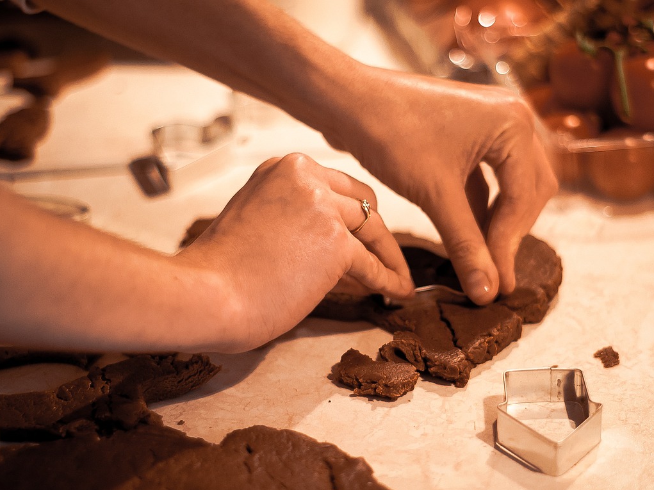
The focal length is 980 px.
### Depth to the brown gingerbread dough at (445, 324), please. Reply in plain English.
That's 51.2 centimeters.

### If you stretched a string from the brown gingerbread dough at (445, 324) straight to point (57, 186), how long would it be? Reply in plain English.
Looks like 32.2 centimeters.

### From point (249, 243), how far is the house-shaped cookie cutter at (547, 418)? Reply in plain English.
Roughly 16.3 centimeters.

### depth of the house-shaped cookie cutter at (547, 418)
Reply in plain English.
Around 46.5 centimeters.

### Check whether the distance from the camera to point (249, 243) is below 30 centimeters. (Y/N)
N.

